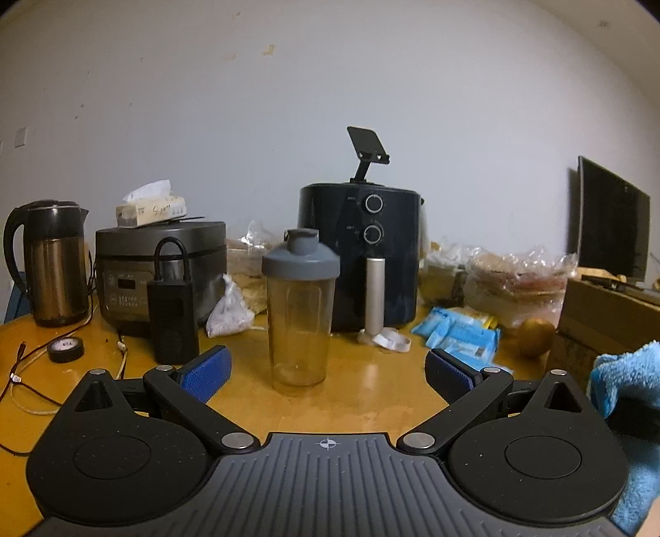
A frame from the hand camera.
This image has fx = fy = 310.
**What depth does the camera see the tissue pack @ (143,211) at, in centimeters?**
Around 47.4 centimeters.

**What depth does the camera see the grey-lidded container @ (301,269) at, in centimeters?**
Around 33.9 centimeters.

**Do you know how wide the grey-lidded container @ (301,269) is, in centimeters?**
Around 7.9 centimeters.

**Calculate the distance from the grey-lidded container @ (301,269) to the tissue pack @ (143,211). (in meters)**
Around 0.350 meters.

